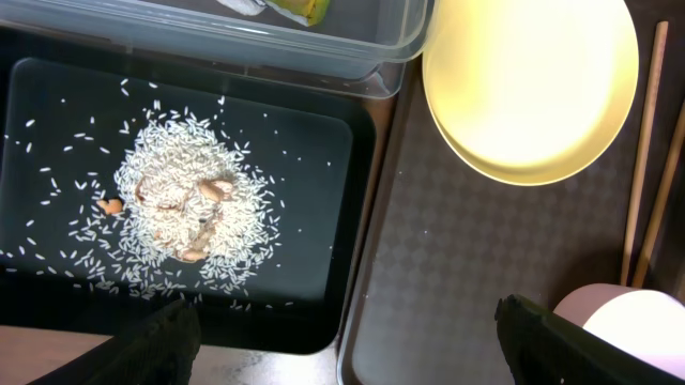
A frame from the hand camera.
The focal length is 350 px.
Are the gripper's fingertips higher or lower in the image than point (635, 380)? higher
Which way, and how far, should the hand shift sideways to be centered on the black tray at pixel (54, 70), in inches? 8.2 inches to the left
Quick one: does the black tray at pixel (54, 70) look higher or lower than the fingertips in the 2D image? higher
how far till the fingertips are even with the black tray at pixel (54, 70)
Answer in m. 0.188 meters
